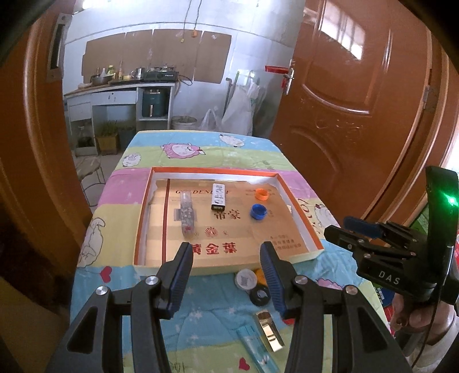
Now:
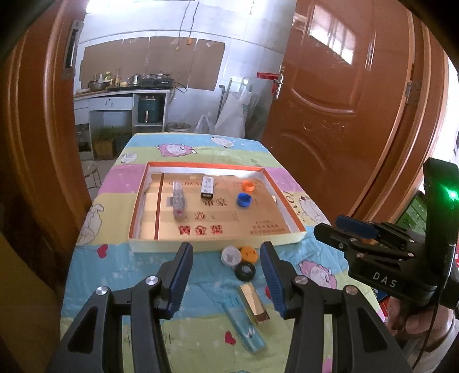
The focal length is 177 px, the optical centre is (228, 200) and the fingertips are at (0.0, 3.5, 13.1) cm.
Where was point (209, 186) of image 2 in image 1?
[220, 196]
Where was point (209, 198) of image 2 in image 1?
[221, 210]
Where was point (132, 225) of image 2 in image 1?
[137, 243]
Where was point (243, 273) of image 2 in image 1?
[258, 298]
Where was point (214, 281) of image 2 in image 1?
[228, 308]
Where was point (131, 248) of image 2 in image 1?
[137, 270]
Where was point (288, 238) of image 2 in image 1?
[305, 257]
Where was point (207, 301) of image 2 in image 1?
[221, 329]
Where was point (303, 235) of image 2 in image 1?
[320, 252]
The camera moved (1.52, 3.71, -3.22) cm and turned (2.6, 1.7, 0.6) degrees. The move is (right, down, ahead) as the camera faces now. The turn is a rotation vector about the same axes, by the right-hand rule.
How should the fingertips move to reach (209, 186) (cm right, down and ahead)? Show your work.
In image 1: (220, 196)
Lens distortion: small
Without the rotation = (220, 196) rotated by (-2.6, -1.7, -0.6) degrees = (215, 204)
Parallax in y = 204 − 186 = 18 px
Pixels from centre = 204 − 200 = 4 px
Depth = (focal length × move down − pixels from centre × move ahead) ÷ parallax = (177 × 3.71 − 4 × (-3.22)) ÷ 18 = (656.67 − (-12.88)) ÷ 18 = 669.55 ÷ 18 = 37.2 cm
Right of the camera = (x − centre x) × depth ÷ focal length = (209 − 228) × 37.2 ÷ 177 = -4.0 cm
Down from the camera = (y − centre y) × depth ÷ focal length = (186 − 200) × 37.2 ÷ 177 = -2.9 cm
From the fingertips = (right, down, depth) − fingertips = (-4.0, -2.9, 37.2) − (0.0, 3.5, 13.1) = (-4.0, -6.4, 24.1) cm
Would the fingertips close on that exact spot? no
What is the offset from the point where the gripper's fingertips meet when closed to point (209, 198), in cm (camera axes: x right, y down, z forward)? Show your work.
In image 1: (221, 210)
Lens distortion: small
Without the rotation = (221, 210) rotated by (-2.6, -1.7, -0.6) degrees = (216, 218)
Parallax in y = 218 − 198 = 20 px
Pixels from centre = 218 − 200 = 18 px
Depth = (focal length × move down − pixels from centre × move ahead) ÷ parallax = (177 × 3.71 − 18 × (-3.22)) ÷ 20 = (656.67 − (-57.96)) ÷ 20 = 714.63 ÷ 20 = 35.7 cm
Right of the camera ≈ -3.7 cm
Down from the camera ≈ -0.5 cm
From the fingertips = (right, down, depth) − fingertips = (-3.7, -0.5, 35.7) − (0.0, 3.5, 13.1) = (-3.7, -4.0, 22.6) cm
Would the fingertips close on that exact spot? no
